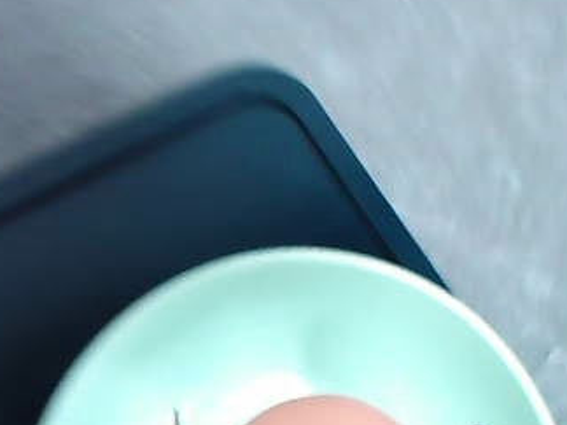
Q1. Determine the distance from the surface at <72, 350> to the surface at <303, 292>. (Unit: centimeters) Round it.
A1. 8 centimeters

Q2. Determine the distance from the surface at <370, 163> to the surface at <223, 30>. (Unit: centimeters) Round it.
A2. 8 centimeters

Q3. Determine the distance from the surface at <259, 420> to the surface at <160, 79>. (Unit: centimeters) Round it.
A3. 21 centimeters

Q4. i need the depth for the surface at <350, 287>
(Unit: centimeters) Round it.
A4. 23 centimeters

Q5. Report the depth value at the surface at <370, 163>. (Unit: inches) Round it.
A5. 12 inches

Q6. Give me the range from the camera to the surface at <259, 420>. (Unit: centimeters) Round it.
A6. 11 centimeters

